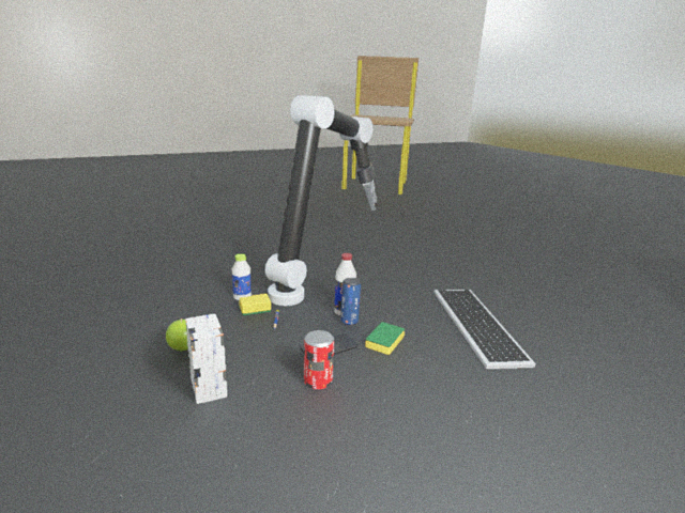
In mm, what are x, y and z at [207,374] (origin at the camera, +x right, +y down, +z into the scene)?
(-287, 250, 927)

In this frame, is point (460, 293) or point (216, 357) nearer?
point (216, 357)

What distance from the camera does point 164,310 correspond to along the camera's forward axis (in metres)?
1.314

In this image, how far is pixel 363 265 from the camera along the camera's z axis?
5.625 ft

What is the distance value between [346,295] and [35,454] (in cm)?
76.8

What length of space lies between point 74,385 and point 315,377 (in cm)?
54.0

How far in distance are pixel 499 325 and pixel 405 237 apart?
83.9cm

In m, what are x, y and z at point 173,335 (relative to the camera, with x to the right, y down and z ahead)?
(-0.418, 0.195, 1.085)

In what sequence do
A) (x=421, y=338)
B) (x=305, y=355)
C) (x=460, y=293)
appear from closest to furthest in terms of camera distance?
(x=305, y=355)
(x=421, y=338)
(x=460, y=293)

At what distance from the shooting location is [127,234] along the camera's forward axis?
1.924 metres

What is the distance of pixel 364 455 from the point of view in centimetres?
83.2

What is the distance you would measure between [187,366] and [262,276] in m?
0.555

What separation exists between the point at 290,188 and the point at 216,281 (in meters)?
0.450

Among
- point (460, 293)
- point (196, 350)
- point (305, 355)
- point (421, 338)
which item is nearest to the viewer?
point (196, 350)

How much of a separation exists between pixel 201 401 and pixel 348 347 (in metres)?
0.390

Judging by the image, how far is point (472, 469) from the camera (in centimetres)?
81.3

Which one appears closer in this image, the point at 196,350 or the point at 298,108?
the point at 196,350

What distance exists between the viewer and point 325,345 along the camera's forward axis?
0.963 meters

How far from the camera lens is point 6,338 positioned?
1.141 m

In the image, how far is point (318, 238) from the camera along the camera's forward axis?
1.987 metres

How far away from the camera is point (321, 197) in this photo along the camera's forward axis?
2.723 metres

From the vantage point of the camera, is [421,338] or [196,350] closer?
[196,350]

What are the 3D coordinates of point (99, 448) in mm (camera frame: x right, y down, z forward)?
(-456, 360, 820)
